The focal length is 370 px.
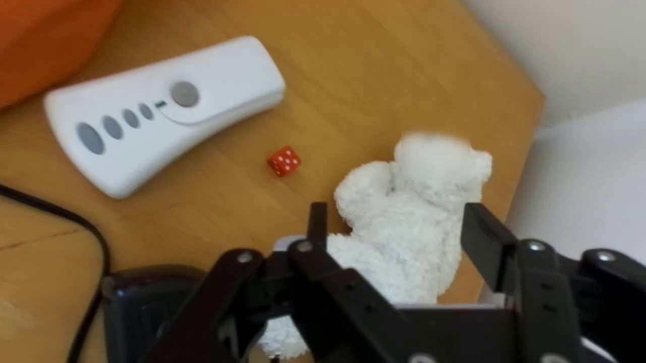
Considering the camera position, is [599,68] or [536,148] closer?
[599,68]

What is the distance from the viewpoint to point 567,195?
36.2 cm

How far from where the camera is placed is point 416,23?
1.157 feet

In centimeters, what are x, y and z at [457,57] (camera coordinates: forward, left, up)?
(37.5, -13.3, 12.8)

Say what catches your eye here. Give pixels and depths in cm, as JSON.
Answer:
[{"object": "white remote", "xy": [166, 111], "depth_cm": 20.2}, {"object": "white toy bear", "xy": [414, 232], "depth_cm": 24.1}, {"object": "red die", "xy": [283, 161], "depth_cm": 25.2}]

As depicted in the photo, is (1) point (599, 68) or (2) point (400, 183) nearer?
(2) point (400, 183)

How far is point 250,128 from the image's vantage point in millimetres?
257

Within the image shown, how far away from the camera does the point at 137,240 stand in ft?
0.70

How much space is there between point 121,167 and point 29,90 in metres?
0.06

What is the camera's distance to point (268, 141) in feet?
0.86

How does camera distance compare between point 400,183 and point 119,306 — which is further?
point 400,183

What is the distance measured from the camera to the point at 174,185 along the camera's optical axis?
0.23 m

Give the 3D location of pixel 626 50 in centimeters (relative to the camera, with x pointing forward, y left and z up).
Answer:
(36.0, -29.1, 12.9)

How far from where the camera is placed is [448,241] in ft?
0.82

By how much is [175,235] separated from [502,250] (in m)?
0.18

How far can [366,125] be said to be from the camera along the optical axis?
1.001 ft

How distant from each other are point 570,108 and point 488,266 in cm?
38.1
